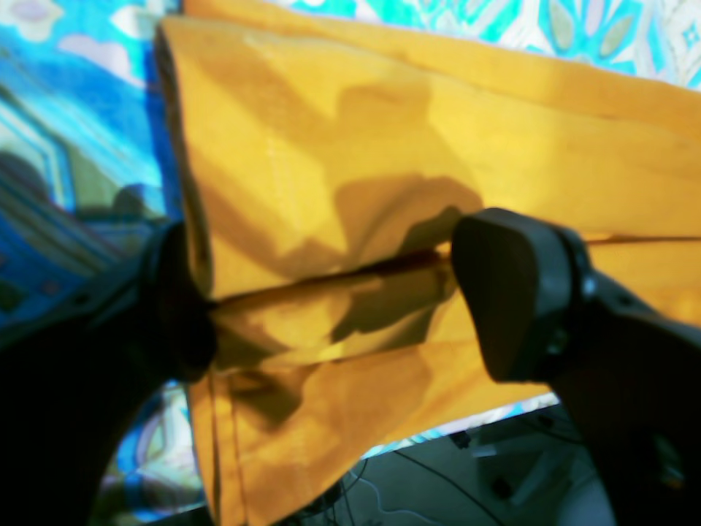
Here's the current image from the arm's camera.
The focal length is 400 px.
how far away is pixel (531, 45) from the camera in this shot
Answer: 149 mm
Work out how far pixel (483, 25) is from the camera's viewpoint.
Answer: 141 mm
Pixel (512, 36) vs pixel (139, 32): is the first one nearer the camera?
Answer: no
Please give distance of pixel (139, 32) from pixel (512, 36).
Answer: 124 mm
